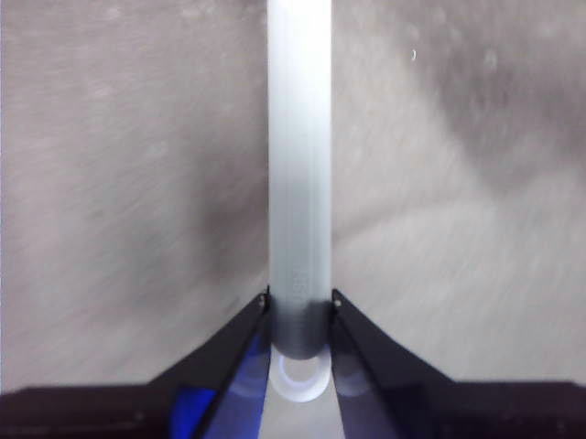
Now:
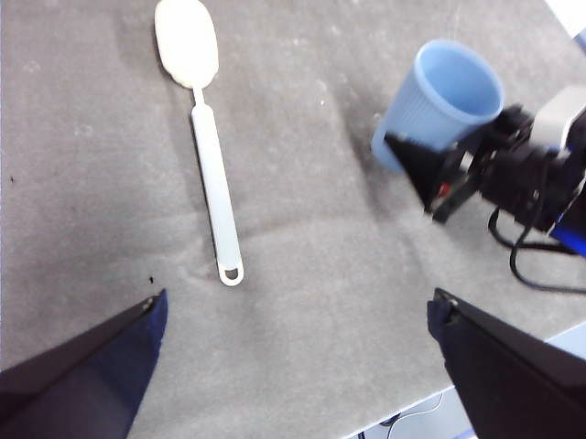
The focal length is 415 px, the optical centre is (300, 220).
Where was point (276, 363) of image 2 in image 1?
hidden
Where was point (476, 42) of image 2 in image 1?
out of view
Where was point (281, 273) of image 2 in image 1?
[373, 285]
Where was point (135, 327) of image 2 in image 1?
on the gripper
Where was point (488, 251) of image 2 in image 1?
out of view
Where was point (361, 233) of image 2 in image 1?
[471, 223]
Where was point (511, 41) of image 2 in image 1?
out of view
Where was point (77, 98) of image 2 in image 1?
[149, 121]
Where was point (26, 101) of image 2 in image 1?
[103, 135]
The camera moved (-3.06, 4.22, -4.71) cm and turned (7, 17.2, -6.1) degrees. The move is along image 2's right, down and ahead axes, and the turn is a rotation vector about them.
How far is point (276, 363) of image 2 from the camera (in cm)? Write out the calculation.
In image 1: hidden, so can't triangulate
Depth ≈ 32.1 cm
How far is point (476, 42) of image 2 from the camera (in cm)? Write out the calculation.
In image 1: out of view, so can't triangulate
Depth ≈ 69.4 cm
